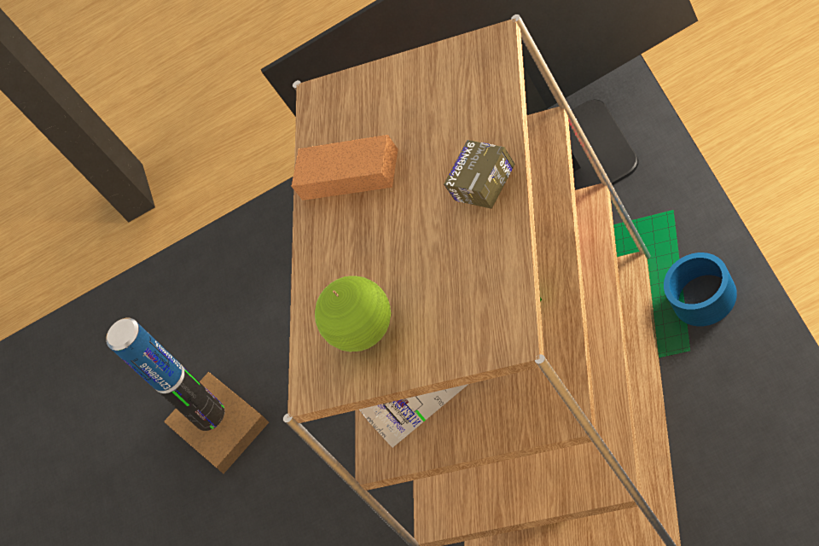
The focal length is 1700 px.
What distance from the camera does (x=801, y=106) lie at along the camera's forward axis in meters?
3.29

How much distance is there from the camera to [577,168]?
260.9 cm

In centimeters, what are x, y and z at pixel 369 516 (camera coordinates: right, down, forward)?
(-5.7, 35.1, 244.4)

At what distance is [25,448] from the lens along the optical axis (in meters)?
2.78

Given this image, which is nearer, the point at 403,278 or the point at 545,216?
the point at 403,278

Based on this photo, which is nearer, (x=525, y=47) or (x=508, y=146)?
(x=508, y=146)

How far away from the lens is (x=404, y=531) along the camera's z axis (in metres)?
2.12

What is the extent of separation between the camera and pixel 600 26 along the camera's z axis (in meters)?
2.45

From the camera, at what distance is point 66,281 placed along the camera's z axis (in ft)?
12.66

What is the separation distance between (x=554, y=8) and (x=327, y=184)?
0.55 m

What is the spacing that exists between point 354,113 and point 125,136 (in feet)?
6.70

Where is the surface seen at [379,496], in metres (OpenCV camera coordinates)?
(-0.044, 0.324, 2.455)

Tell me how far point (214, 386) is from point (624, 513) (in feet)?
2.38

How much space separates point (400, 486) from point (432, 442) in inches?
17.95

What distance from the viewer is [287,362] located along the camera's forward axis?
2.66 metres

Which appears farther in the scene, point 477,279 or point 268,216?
point 268,216

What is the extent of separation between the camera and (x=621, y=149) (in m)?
2.60
